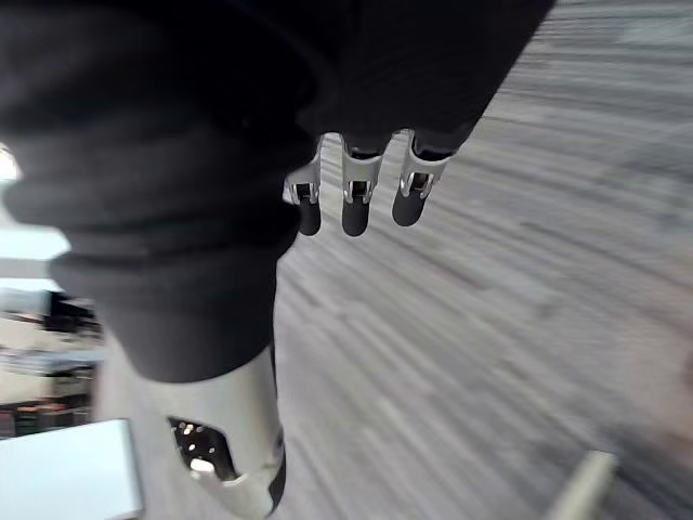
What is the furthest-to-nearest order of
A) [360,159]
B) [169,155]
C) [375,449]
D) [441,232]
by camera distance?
1. [375,449]
2. [441,232]
3. [360,159]
4. [169,155]

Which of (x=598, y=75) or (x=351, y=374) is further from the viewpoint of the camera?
(x=351, y=374)

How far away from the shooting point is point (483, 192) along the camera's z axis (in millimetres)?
647

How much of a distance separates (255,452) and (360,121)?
2.81 inches

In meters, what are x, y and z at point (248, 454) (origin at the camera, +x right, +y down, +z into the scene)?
(-0.019, 0.039, 0.069)

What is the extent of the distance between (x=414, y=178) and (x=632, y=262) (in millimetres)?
535

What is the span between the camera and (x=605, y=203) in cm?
51.0

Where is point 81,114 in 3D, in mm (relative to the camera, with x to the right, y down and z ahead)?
(-30, -18, 37)

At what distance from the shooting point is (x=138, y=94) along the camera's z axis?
37mm

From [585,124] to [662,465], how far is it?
1.744ft

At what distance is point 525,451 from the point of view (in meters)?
0.592

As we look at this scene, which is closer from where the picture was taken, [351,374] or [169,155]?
[169,155]

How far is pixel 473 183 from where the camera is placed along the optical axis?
663 mm

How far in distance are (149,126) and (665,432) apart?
2.257ft

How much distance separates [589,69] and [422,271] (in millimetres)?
456

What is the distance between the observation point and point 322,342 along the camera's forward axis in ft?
3.469

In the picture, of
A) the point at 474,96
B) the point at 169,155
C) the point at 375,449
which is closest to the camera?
the point at 169,155

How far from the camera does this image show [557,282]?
1.819 feet

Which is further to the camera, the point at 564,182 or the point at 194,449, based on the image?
the point at 564,182

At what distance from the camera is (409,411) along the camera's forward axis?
789 mm

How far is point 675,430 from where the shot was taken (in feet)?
1.464

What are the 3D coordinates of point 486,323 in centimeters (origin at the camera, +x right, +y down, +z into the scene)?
(29.2, 10.0, 64.3)

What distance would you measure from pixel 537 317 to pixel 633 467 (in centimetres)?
25.3
